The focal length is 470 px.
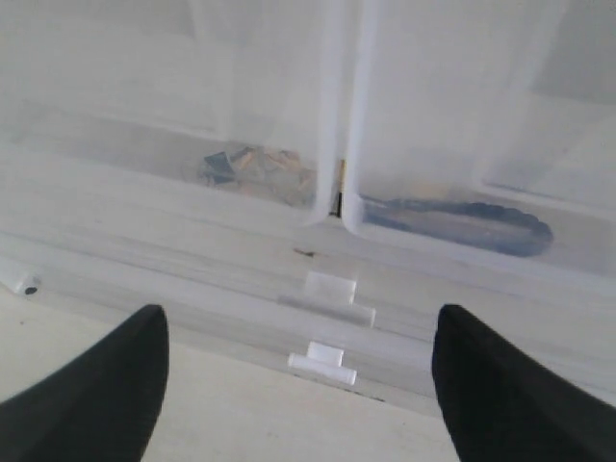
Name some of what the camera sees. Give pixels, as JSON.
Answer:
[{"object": "tab handle", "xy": [329, 287]}, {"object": "keys", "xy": [256, 168]}]

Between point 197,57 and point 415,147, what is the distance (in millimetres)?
45

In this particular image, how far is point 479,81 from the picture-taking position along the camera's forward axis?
7.9cm

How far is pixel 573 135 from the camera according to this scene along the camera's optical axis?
85mm

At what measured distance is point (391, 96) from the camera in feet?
0.276

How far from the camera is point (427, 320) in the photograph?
16.8 centimetres

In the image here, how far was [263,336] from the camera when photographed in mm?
229

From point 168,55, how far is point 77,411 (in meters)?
0.063

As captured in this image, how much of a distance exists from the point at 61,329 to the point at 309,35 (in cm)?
23.6

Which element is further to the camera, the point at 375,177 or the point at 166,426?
the point at 166,426

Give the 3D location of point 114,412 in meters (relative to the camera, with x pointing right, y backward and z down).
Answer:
(-0.036, -0.089, 0.038)

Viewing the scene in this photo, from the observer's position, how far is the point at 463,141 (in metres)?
0.091

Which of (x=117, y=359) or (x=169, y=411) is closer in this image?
(x=117, y=359)

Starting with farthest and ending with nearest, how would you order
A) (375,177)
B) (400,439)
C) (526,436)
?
1. (400,439)
2. (375,177)
3. (526,436)

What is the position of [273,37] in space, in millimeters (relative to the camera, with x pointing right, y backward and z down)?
(-5, -78, -29)

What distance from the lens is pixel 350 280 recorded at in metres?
0.150

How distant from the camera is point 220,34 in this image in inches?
3.20

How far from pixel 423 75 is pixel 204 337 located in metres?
0.201
